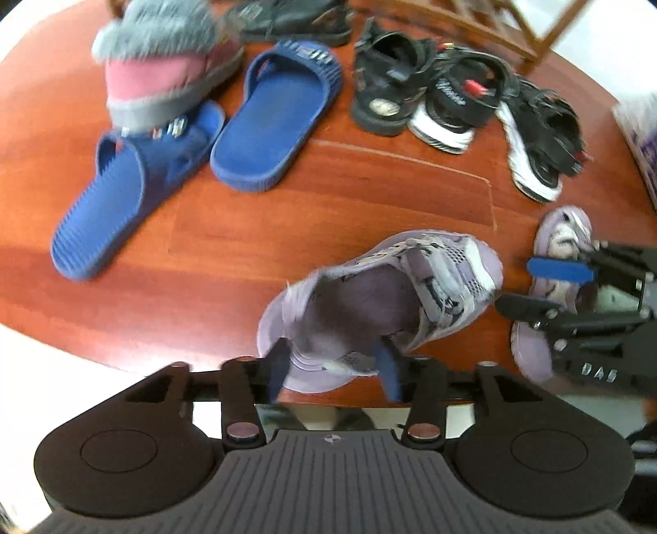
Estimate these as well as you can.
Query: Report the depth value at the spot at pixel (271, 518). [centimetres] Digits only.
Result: 3.8
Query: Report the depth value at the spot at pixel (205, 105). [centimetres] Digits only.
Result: 22.8
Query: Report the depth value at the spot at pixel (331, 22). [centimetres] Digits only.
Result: 25.9
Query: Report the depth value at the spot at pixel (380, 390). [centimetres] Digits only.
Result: 22.5
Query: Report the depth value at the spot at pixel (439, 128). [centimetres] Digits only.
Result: 25.7
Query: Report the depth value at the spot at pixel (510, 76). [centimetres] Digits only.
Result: 22.0
